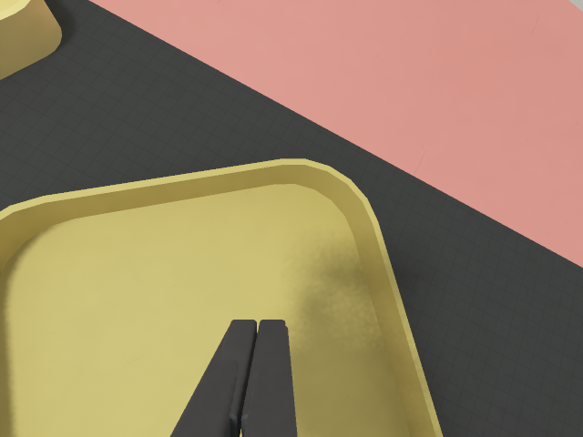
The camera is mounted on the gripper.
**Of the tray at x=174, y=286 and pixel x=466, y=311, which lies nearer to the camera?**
The nearer to the camera, of the tray at x=174, y=286 and pixel x=466, y=311, is the tray at x=174, y=286.

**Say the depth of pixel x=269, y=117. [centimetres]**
From the viewpoint of this photo, pixel x=269, y=117 is 25.6 centimetres away.

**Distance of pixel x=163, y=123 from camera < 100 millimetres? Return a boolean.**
false

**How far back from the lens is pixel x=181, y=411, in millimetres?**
Along the camera's viewing axis, pixel x=181, y=411 is 195 millimetres out.

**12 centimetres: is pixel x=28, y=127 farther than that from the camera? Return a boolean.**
true

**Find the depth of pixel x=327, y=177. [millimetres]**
Seen from the camera, pixel x=327, y=177 lies at a depth of 217 millimetres.

